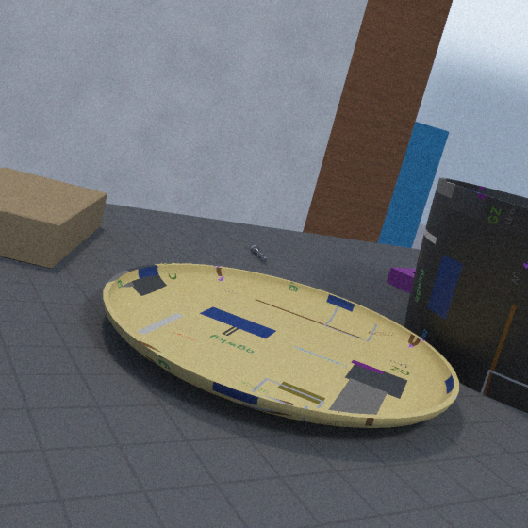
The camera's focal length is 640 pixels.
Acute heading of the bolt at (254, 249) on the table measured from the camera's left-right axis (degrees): 71°
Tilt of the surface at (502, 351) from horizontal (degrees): 84°
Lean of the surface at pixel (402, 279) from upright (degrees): 1°
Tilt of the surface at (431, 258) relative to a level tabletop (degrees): 85°
